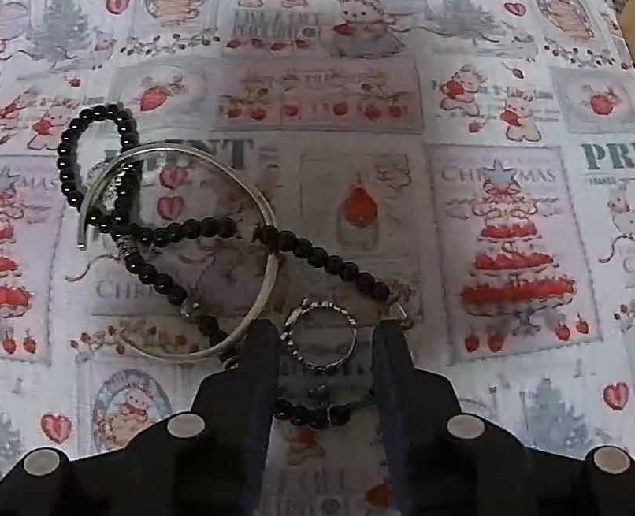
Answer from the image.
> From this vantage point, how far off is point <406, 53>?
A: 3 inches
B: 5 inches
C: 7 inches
C
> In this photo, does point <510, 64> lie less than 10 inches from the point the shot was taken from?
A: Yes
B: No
A
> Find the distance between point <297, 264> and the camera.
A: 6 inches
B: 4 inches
A
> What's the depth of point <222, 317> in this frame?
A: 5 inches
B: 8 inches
A
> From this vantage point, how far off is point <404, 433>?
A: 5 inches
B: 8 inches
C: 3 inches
C
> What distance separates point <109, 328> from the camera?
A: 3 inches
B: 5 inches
B
